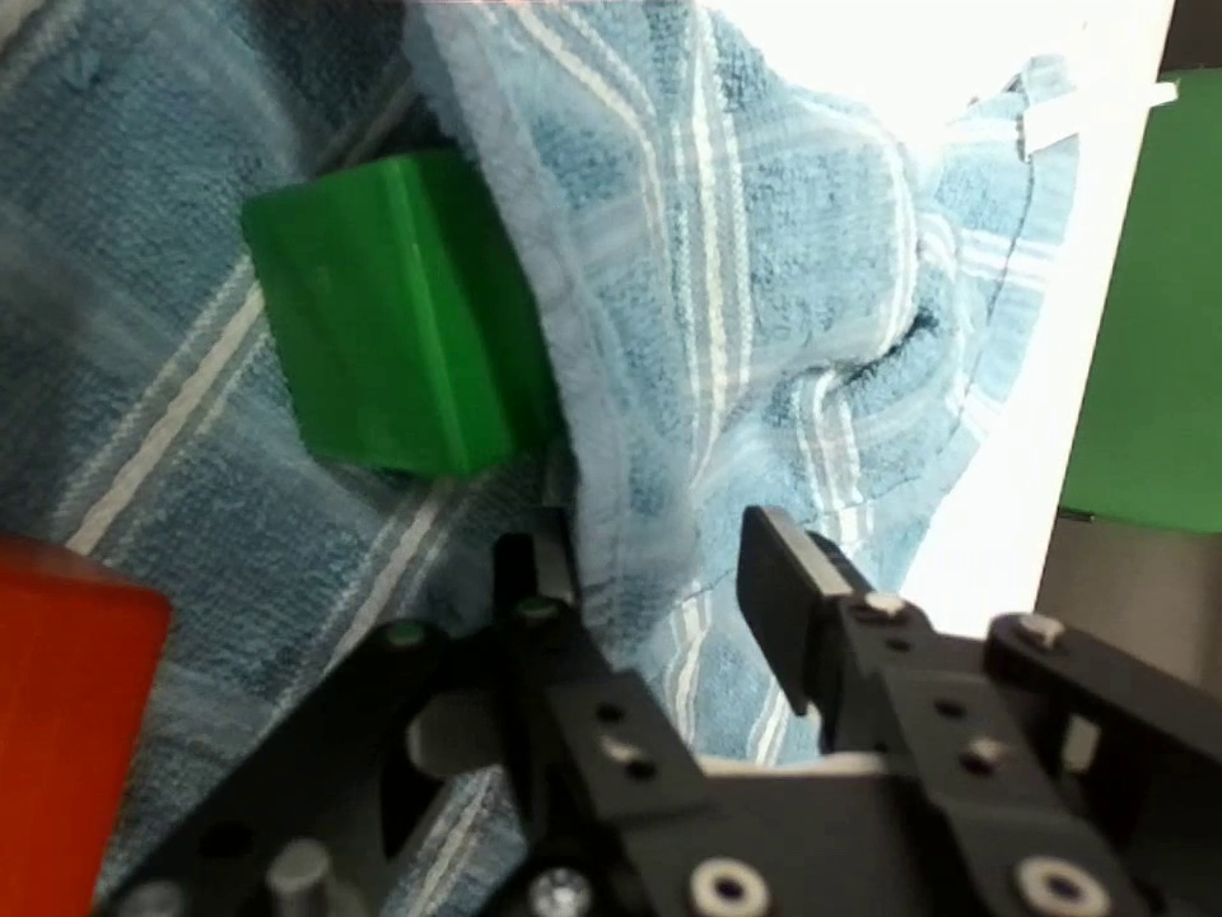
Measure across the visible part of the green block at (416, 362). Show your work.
True span ≈ 4.9 cm
Edge pixels: (360, 166), (449, 477)
Span in the image = √((449 - 360)² + (477 - 166)²) = 323 px
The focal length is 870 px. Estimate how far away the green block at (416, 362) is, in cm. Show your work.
Distance from the camera = focal length · true span / span in the image = 870 · 4.9 / 323 = 13.2 cm
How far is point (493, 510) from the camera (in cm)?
20.8
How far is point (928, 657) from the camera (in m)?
0.113
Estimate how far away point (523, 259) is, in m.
0.130
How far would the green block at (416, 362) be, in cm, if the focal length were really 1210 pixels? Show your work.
Distance from the camera = focal length · true span / span in the image = 1210 · 4.9 / 323 = 18.4 cm
